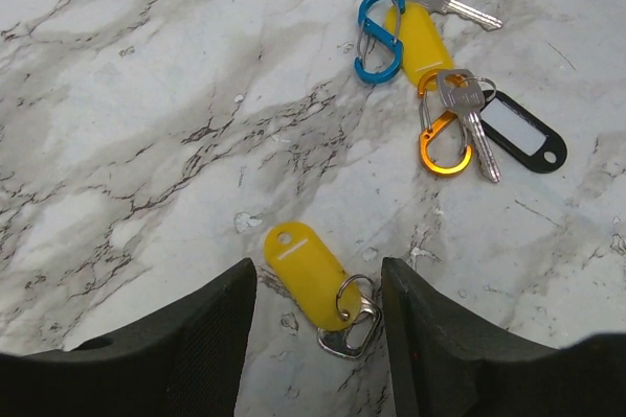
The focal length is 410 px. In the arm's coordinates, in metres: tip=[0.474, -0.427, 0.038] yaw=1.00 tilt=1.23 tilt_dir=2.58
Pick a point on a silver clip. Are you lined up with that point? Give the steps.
Silver clip: pixel (351, 339)
Where the gripper would land if it went straight down: (320, 273)
Offset right in the image ~ 0.012 m
Offset up in the image ~ -0.023 m
Image right, in the arm's axes = (cos(yaw), sin(yaw)) = (cos(1.00), sin(1.00)) = (0.540, 0.841)
Image up, in the arm's axes = (-sin(yaw), cos(yaw)) = (-0.841, 0.540)
Move = offset right * image right + offset up * image up = 0.012 * (0.540, 0.841) + (-0.023) * (-0.841, 0.540) = (0.026, -0.002) m
New position = tip + move = (0.474, -0.427) + (0.026, -0.002) = (0.500, -0.429) m
Distance to move = sqrt(0.026**2 + (-0.002)**2) = 0.026 m
Lined up (within 0.02 m)? 0.026 >= 0.02, so no
